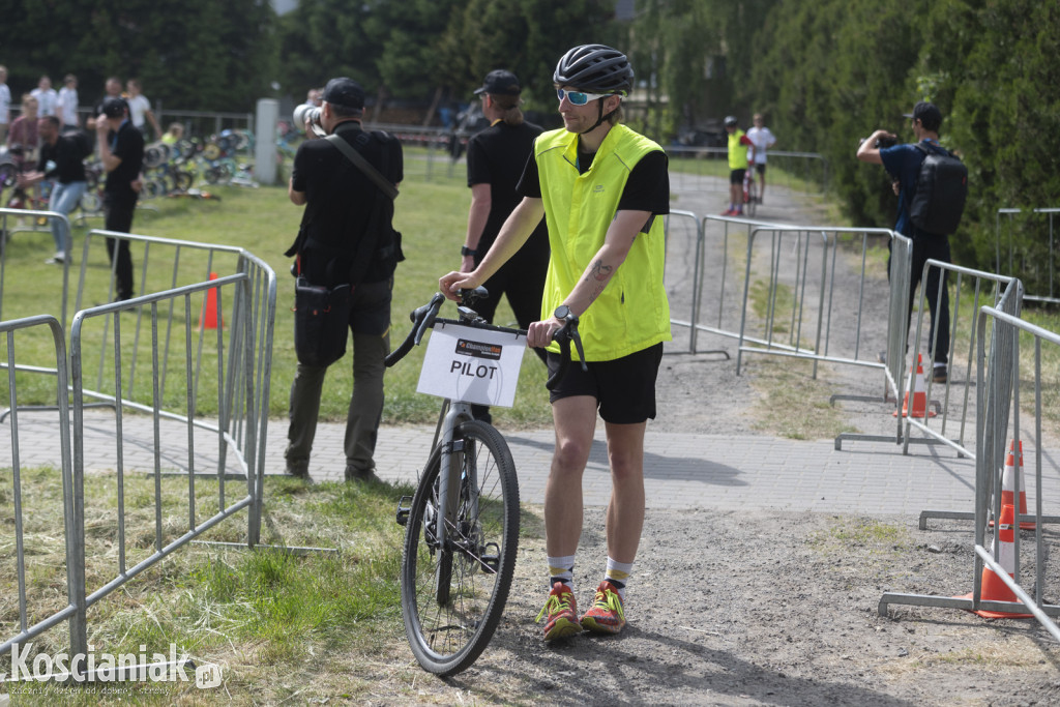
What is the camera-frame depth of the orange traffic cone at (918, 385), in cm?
747.3
